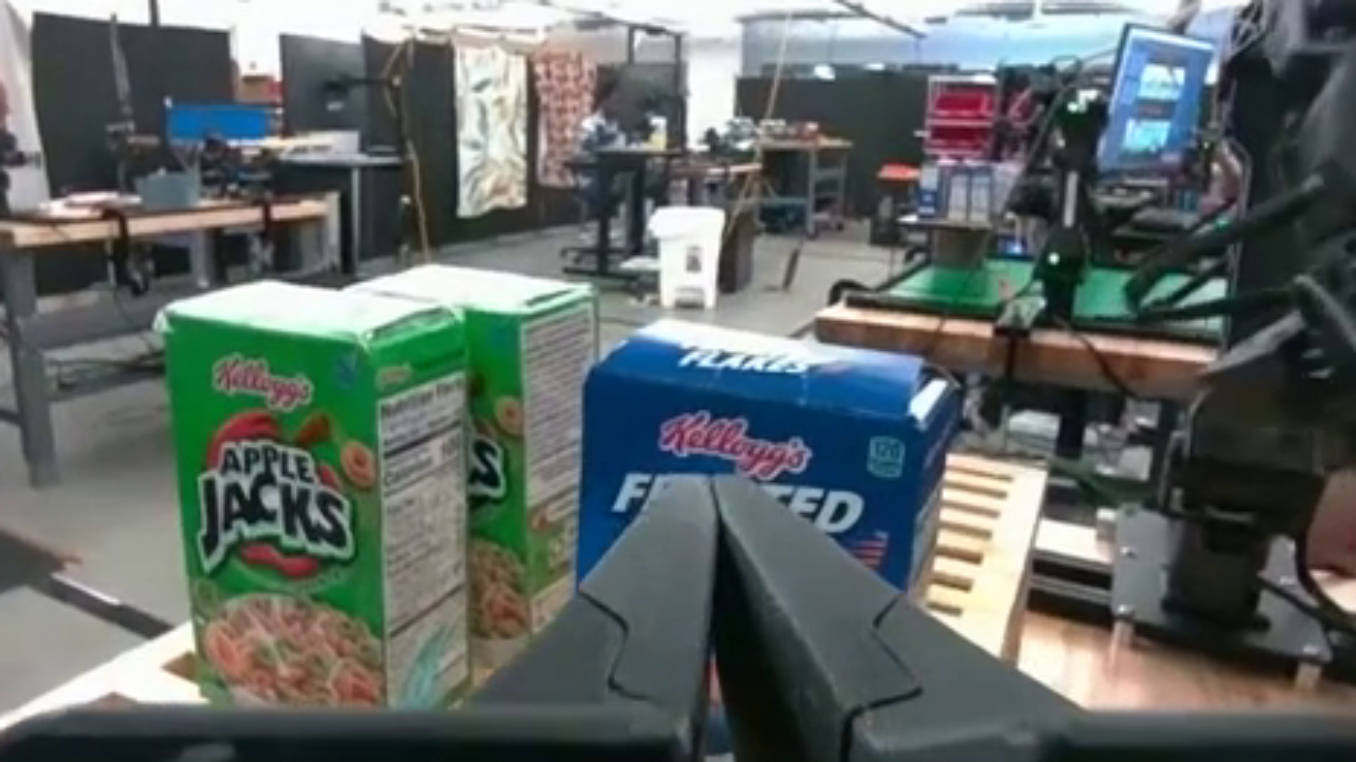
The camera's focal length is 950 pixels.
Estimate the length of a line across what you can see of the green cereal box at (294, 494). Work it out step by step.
Physical size ≈ 8.2 cm
Endpoints: (182, 497), (464, 491)
Size in the image = √((464 − 182)² + (497 − 491)²) = 282 px
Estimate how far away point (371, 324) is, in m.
0.244
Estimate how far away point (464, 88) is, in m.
5.280
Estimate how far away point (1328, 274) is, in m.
0.380
